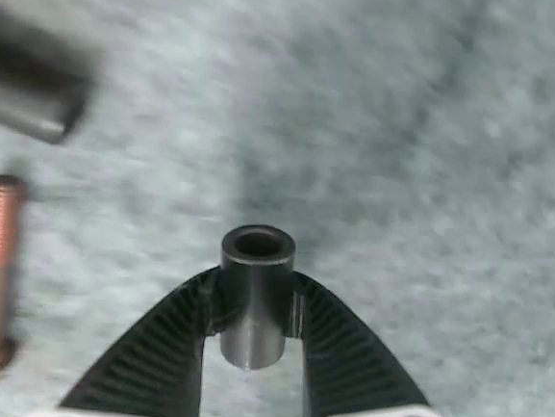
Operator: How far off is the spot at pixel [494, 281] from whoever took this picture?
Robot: Estimated at 0.139 m.
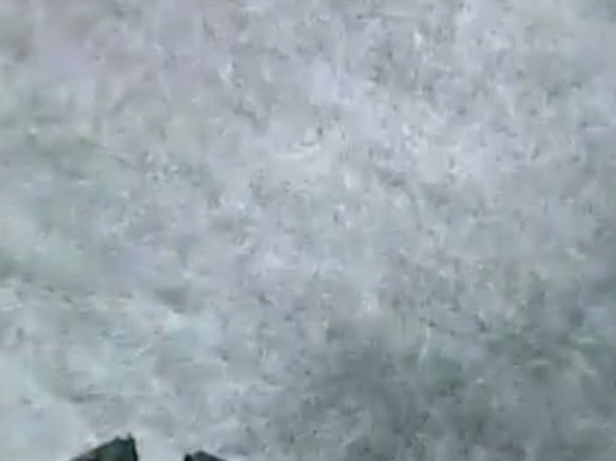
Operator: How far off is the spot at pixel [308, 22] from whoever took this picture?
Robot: Estimated at 0.222 m.
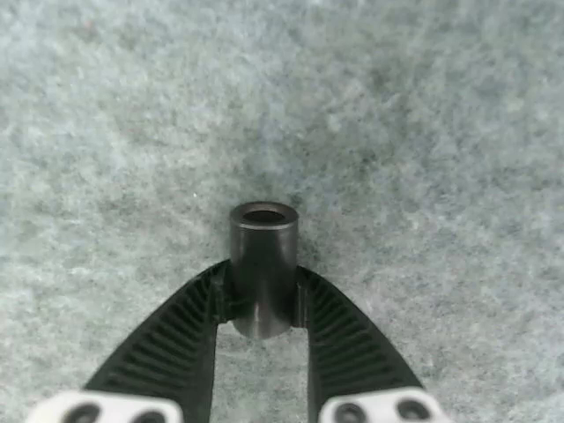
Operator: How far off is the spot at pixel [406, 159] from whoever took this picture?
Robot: Estimated at 0.109 m.
